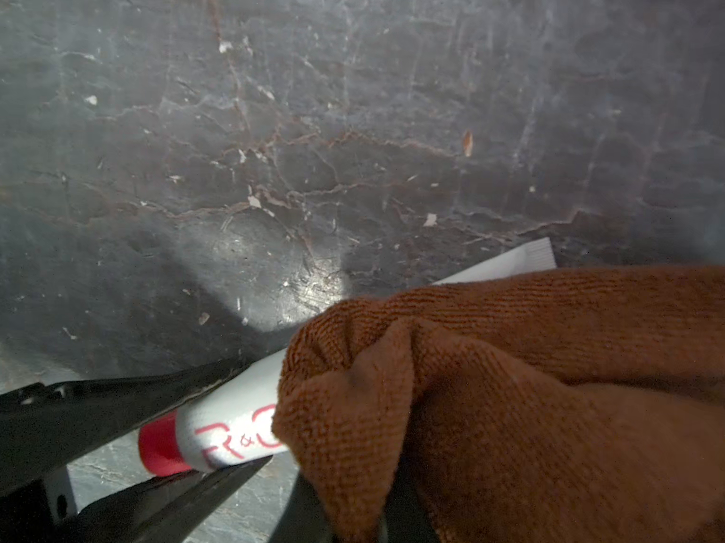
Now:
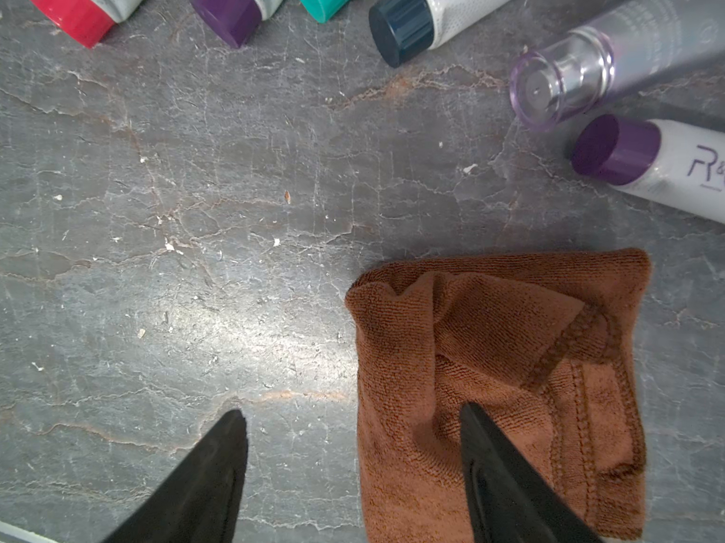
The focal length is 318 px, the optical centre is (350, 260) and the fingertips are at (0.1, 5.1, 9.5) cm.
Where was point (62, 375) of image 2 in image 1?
[100, 351]
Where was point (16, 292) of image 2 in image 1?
[40, 233]
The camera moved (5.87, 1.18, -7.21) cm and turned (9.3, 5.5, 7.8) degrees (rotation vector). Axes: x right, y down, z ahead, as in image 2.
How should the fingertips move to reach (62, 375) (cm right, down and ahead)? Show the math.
In image 1: (100, 351)
Lens distortion: small
Corrected for the turn = (100, 351) rotated by (-9.3, -5.5, -7.8) degrees = (45, 464)
Parallax in y = 464 − 375 = 89 px
Pixels from centre = 464 − 260 = 204 px
Depth = (focal length × move down − pixels from centre × move ahead) ÷ parallax = (318 × 1.18 − 204 × (-7.21)) ÷ 89 = (375.24 − (-1470.84)) ÷ 89 = 1846.08 ÷ 89 = 20.7 cm
Right of the camera ≈ -18.8 cm
Down from the camera ≈ 7.1 cm
Offset = (right, down, depth) − fingertips = (-18.8, 7.1, 20.7) − (0.1, 5.1, 9.5) = (-18.9, 2.0, 11.2) cm
If I closed now, would that point be between the fingertips? no
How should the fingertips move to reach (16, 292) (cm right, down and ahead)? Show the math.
In image 1: (40, 233)
Lens distortion: small
Corrected for the turn = (40, 233) rotated by (-9.3, -5.5, -7.8) degrees = (-27, 334)
Parallax in x = -27 − 16 = -43 px
Pixels from centre = -27 − 350 = -377 px
Depth = (focal length × move right − pixels from centre × move ahead) ÷ parallax = (318 × 5.87 − (-377) × (-7.21)) ÷ (-43) = (1866.66 − 2718.17) ÷ (-43) = -851.51 ÷ (-43) = 19.8 cm
Right of the camera = (x − centre x) × depth ÷ focal length = (16 − 350) × 19.8 ÷ 318 = -20.8 cm
Down from the camera = (y − centre y) × depth ÷ focal length = (292 − 260) × 19.8 ÷ 318 = 2.0 cm
Offset = (right, down, depth) − fingertips = (-20.8, 2.0, 19.8) − (0.1, 5.1, 9.5) = (-20.9, -3.1, 10.3) cm
If I closed now, would that point be between the fingertips? no
